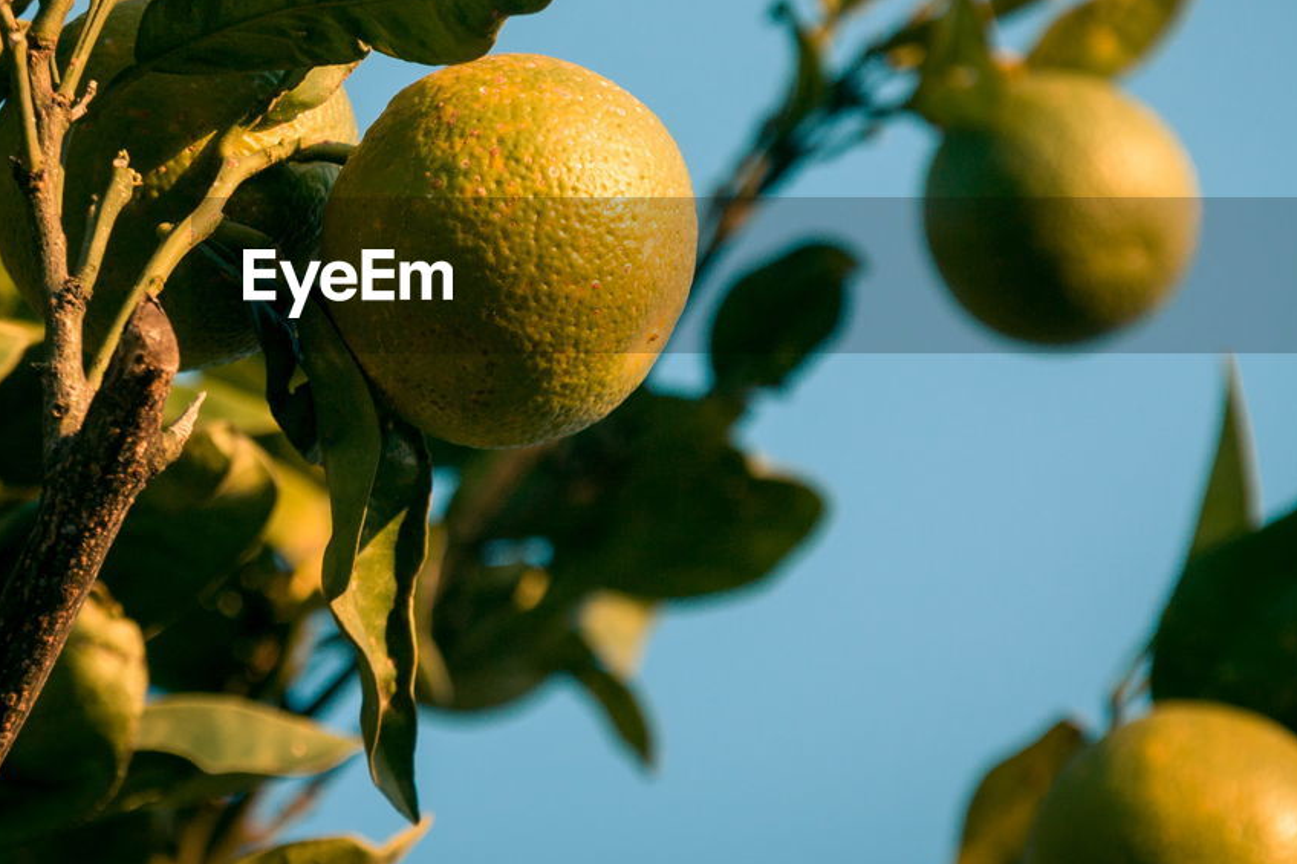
Determine the distance from the ripe yellow-green fruit at (x=514, y=246) to the tree branch at (x=32, y=617).
(A) 0.016 m
(B) 0.032 m
(C) 0.124 m
(D) 0.063 m
Answer: (C) 0.124 m
The ripe yellow-green fruit at (x=514, y=246) — how wide is it in reality?
(A) 0.113 m
(B) 0.048 m
(C) 0.073 m
(D) 0.031 m
Answer: (C) 0.073 m
What size is the green leaf at (x=372, y=552) along its longest edge?
(A) 0.028 m
(B) 0.053 m
(C) 0.194 m
(D) 0.102 m
Answer: (D) 0.102 m
Estimate depth: the green leaf at (x=372, y=552).
(A) 0.531 m
(B) 1.093 m
Answer: (A) 0.531 m
distance camera the ripe yellow-green fruit at (x=514, y=246)
(A) 1.058 m
(B) 0.526 m
Answer: (B) 0.526 m
I want to know how far the tree branch at (x=32, y=617) is from the camera.
(A) 0.312 m
(B) 0.458 m
Answer: (B) 0.458 m
